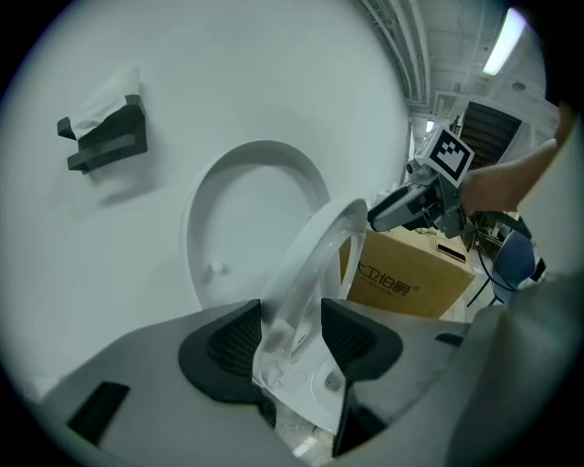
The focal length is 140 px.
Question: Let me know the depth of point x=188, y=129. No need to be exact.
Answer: Its depth is about 235mm.

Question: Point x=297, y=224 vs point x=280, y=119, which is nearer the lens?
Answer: It looks like point x=297, y=224 is nearer.

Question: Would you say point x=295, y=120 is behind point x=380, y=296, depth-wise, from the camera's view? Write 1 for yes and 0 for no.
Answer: 0

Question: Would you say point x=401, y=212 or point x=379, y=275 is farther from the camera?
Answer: That's point x=379, y=275.

